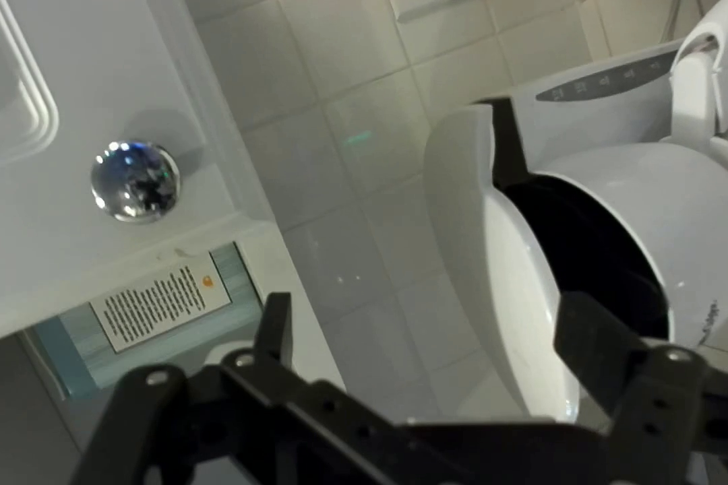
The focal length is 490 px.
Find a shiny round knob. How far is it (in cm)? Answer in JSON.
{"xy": [135, 181], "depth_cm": 18.0}
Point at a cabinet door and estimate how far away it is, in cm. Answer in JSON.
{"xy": [32, 221], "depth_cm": 18.7}
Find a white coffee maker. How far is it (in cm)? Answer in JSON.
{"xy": [646, 182], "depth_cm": 26.1}
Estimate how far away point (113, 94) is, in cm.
19.1
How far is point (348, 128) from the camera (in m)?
0.527
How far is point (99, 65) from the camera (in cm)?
18.9
